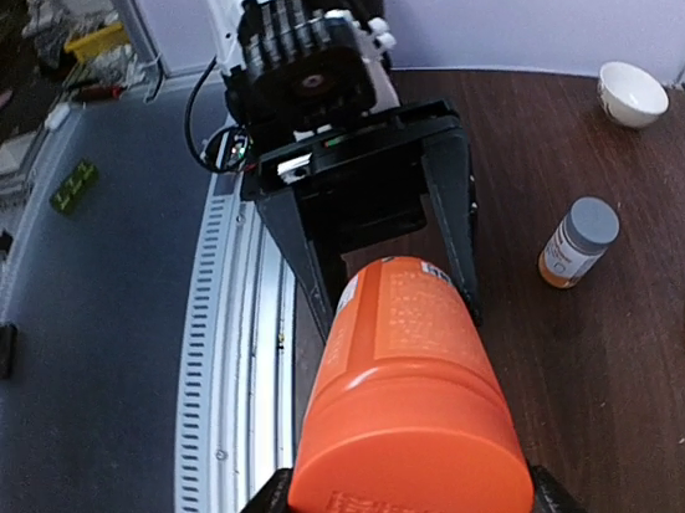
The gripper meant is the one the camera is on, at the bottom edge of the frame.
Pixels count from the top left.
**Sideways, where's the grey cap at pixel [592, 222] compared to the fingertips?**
In the left-right direction, the grey cap at pixel [592, 222] is displaced from the claw by 17.3 cm right.

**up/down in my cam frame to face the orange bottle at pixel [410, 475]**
In image space, the end effector points at the orange bottle at pixel [410, 475] after moving up.

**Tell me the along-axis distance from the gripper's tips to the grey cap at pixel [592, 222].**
The gripper's remaining advance to be level with the grey cap at pixel [592, 222] is 28.8 cm.

